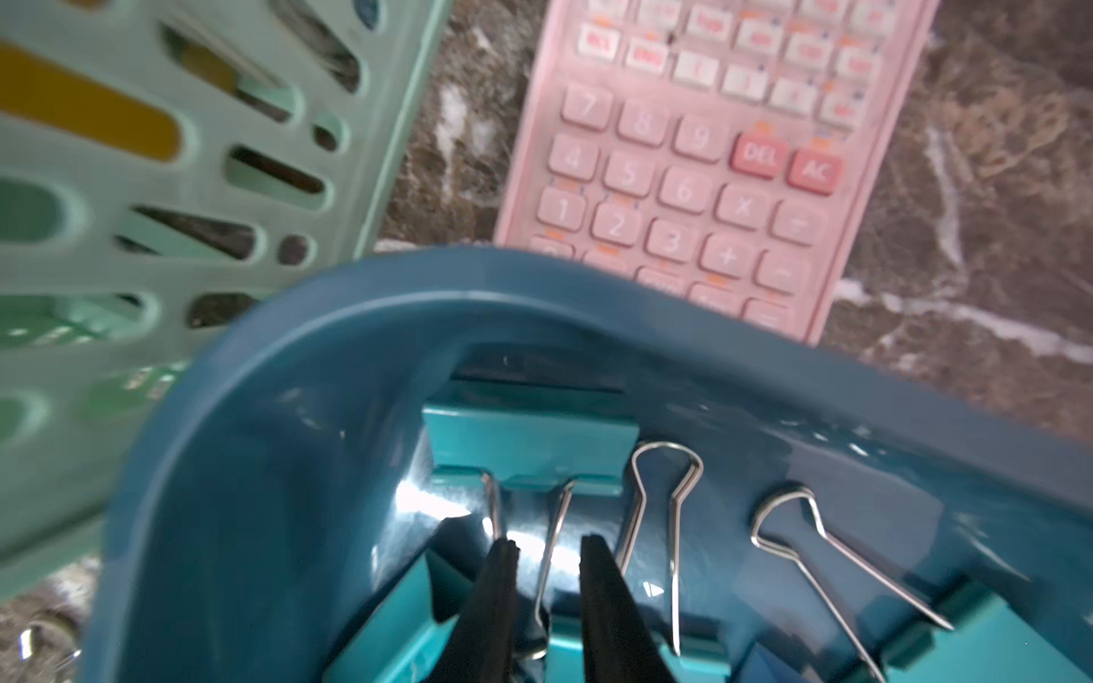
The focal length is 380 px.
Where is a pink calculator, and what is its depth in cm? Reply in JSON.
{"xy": [709, 148], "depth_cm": 8.4}
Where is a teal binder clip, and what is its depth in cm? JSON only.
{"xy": [527, 450], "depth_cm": 9.7}
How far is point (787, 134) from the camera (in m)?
0.08
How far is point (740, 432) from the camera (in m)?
0.11
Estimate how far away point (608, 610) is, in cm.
7.0
